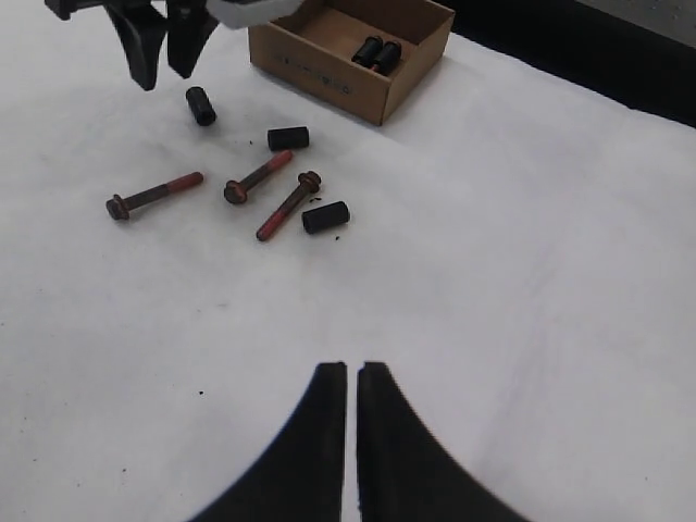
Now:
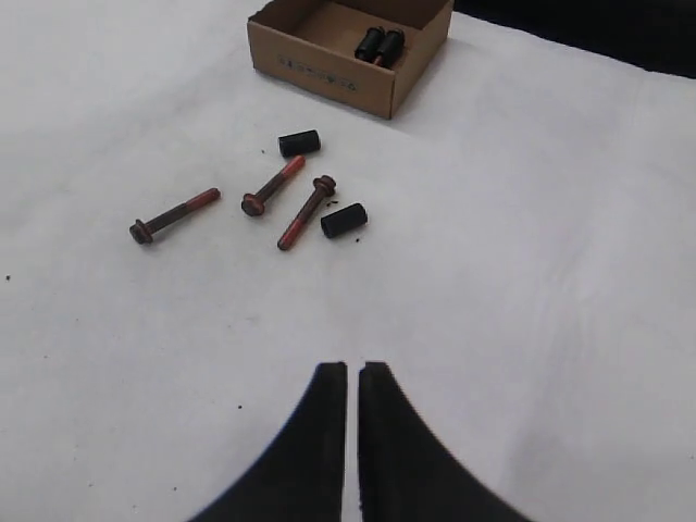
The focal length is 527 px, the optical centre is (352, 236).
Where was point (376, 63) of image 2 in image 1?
[374, 70]
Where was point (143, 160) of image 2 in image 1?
[127, 138]
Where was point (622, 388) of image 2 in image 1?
[586, 407]
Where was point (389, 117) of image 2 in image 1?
[380, 124]
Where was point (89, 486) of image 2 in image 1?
[34, 460]
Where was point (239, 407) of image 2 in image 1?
[201, 393]
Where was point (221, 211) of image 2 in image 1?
[202, 195]
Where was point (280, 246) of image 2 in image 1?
[258, 236]
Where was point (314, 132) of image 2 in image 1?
[305, 128]
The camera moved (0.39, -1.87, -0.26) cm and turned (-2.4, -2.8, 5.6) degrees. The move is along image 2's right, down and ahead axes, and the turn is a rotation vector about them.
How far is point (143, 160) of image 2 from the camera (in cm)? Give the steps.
Same point in image 1: (127, 138)
Lens distortion: small
Without the rotation = (127, 138) rotated by (2.4, 2.8, -5.6) degrees = (146, 138)
Parallax in y = 138 - 160 = -22 px
Pixels from centre = 138 - 236 = -98 px
Depth = (focal length * move down - pixels from centre * move ahead) / parallax = (527 * (-1.87) - (-98) * (-0.26)) / (-22) = (-985.49 - 25.48) / (-22) = -1010.97 / (-22) = 46.0 cm
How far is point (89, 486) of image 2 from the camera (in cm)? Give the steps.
Same point in image 1: (34, 460)
Lens distortion: small
Without the rotation = (34, 460) rotated by (2.4, 2.8, -5.6) degrees = (94, 456)
Parallax in y = 456 - 486 = -30 px
Pixels from centre = 456 - 236 = 220 px
Depth = (focal length * move down - pixels from centre * move ahead) / parallax = (527 * (-1.87) - 220 * (-0.26)) / (-30) = (-985.49 - (-57.2)) / (-30) = -928.29 / (-30) = 30.9 cm
